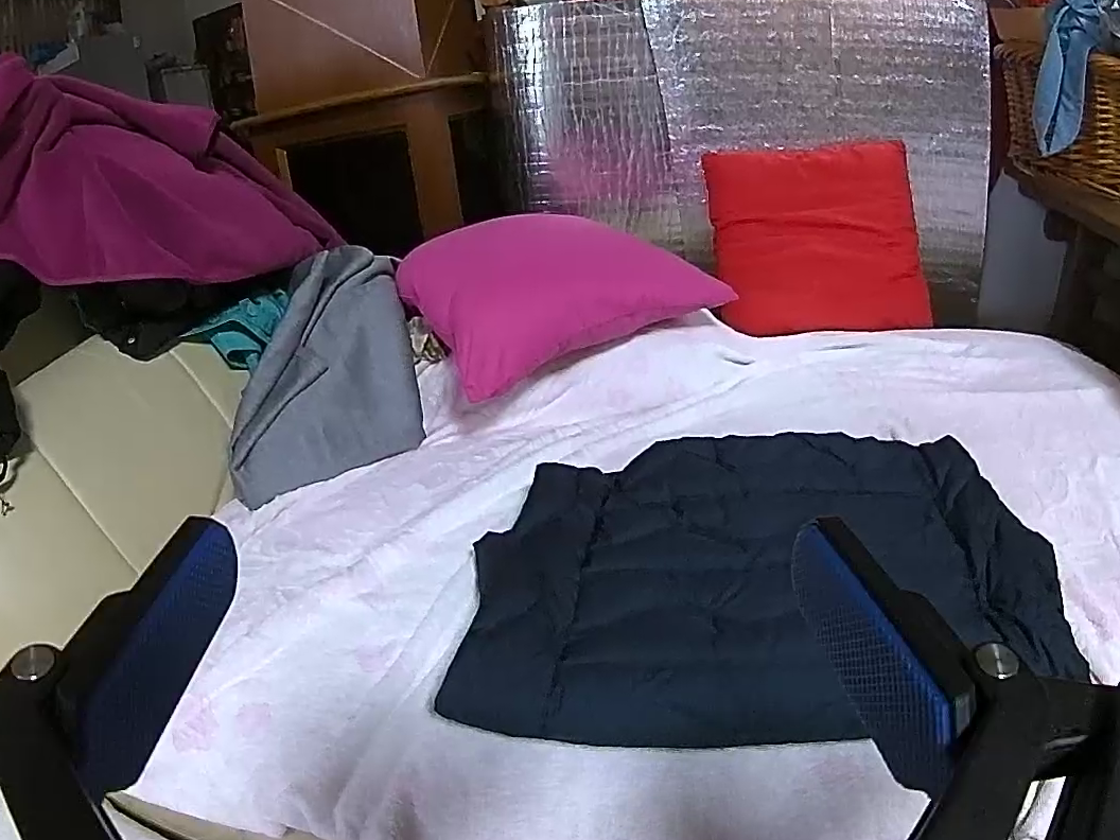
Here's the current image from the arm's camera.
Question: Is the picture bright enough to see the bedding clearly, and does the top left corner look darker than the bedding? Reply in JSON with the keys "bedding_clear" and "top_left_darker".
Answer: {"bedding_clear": true, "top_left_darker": true}

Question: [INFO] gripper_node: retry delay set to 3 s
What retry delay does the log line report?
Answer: The log line reports a retry delay of 3 s.

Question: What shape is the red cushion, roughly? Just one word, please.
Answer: Square

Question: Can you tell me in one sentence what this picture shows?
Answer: A gripper with two blue-padded fingers is held over a dark quilted garment spread on a pale cover, with cushions, other fabrics and a shiny silver sheet behind it.

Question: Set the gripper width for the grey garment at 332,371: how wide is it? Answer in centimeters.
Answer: 23.9 cm

